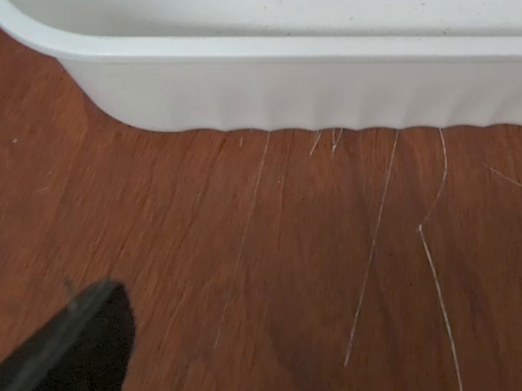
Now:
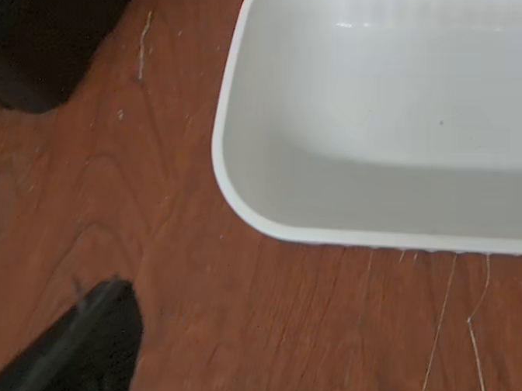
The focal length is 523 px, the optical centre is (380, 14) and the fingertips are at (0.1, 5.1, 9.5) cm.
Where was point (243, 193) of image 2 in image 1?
[23, 6]
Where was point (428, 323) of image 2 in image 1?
[356, 238]
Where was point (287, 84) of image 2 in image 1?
out of view
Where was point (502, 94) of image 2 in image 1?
out of view
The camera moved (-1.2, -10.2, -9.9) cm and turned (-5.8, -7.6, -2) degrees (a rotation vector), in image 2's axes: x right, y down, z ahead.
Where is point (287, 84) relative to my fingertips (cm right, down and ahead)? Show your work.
Same point in image 1: out of view, so can't triangulate
Depth ~ 34.0 cm
Right of the camera ~ -6.1 cm
Down from the camera ~ 4.3 cm
Offset = (right, down, depth) - fingertips = (-6.1, 4.3, 34.0) - (0.1, 5.1, 9.5) = (-6.2, -0.8, 24.5) cm
Between the fingers? no
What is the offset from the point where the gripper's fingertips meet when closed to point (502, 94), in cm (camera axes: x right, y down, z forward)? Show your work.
Same point in image 1: out of view, so can't triangulate
Depth ~ 34.8 cm
Right of the camera ~ 8.1 cm
Down from the camera ~ 5.0 cm
Offset = (right, down, depth) - fingertips = (8.1, 5.0, 34.8) - (0.1, 5.1, 9.5) = (8.0, -0.1, 25.3) cm
Between the fingers? no
